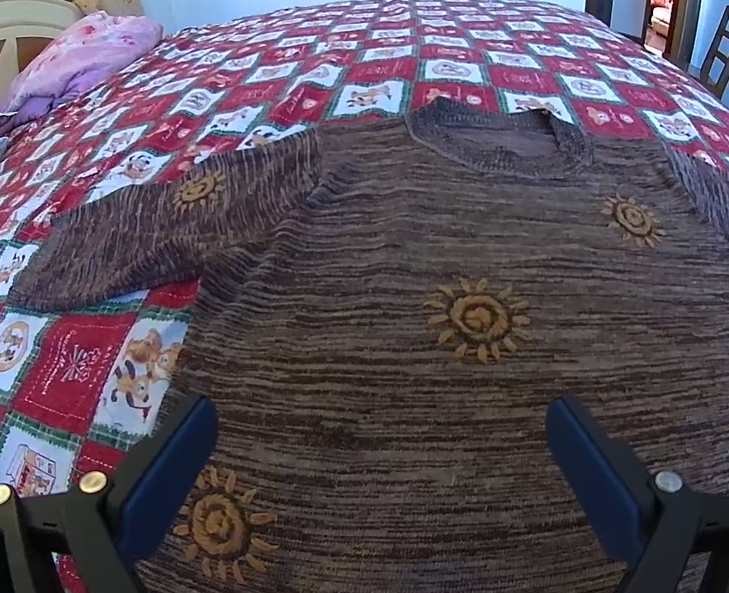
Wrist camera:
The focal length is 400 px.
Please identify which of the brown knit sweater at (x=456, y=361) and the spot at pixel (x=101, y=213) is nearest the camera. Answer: The brown knit sweater at (x=456, y=361).
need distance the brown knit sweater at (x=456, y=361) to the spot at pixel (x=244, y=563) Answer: ~13.0 cm.
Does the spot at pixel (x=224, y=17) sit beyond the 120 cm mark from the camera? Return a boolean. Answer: True
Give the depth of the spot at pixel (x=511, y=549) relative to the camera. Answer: ~12.2 cm.
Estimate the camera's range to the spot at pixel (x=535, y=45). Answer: ~50.9 cm.
